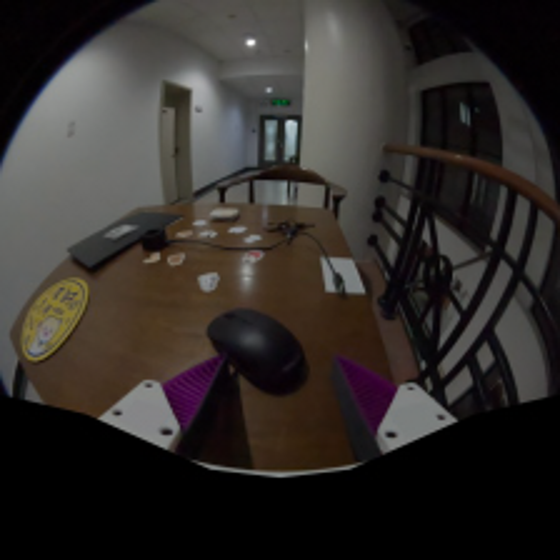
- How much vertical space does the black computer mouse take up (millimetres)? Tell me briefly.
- Its top is 47 millimetres up.
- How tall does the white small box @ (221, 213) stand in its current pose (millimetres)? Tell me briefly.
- It stands 19 millimetres high.
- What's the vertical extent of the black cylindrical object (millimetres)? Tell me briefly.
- Its top is 31 millimetres up.
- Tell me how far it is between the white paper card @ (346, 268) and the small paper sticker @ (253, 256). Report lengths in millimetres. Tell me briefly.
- Around 161 millimetres, point to point.
